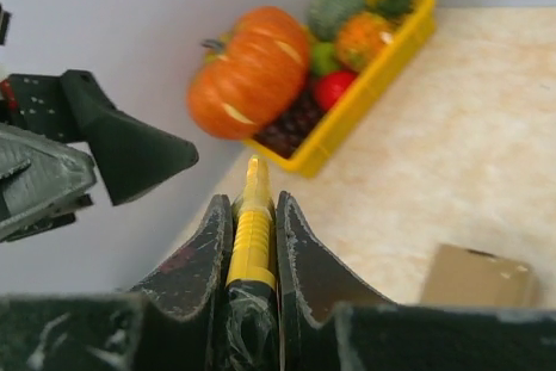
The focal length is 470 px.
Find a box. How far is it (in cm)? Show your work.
Position in the image: (467, 277)
Edge pixels: (427, 275), (536, 278)
Apparent span = sqrt((536 - 427)^2 + (278 - 275)^2) = 109 px
Physical span: about 10.1 cm
Depth = focal length * physical span / apparent span = 470 * 10.1 / 109 = 43.6 cm
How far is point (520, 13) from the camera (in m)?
0.705
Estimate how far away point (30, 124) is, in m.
0.283
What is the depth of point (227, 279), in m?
0.086
